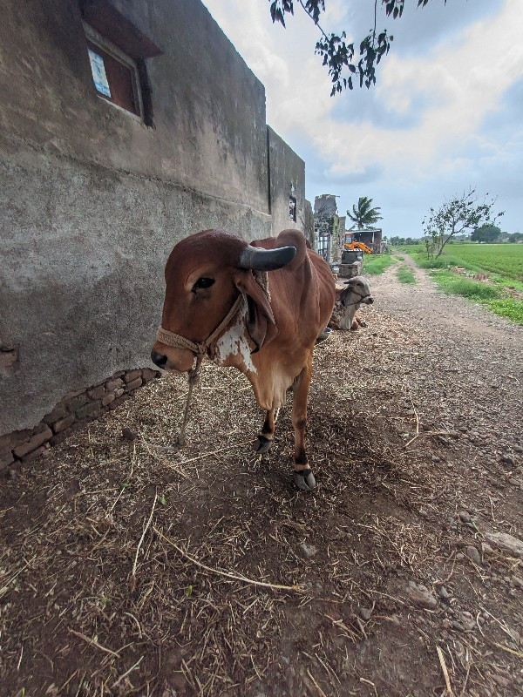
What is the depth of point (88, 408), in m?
2.83
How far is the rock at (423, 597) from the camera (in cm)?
149.1
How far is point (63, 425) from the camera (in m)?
2.62
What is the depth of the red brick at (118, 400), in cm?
313.5
